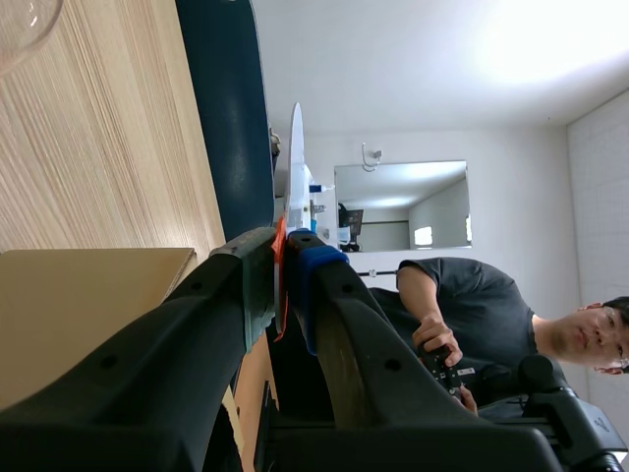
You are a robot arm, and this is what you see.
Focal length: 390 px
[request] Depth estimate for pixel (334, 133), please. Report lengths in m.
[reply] 2.895
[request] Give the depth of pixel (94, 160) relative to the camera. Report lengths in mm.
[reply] 283
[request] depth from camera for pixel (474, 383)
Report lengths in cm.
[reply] 104.2
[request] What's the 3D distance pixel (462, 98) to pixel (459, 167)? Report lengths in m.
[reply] 0.676
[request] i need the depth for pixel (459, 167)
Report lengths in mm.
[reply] 2888
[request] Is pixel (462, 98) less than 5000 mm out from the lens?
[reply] Yes
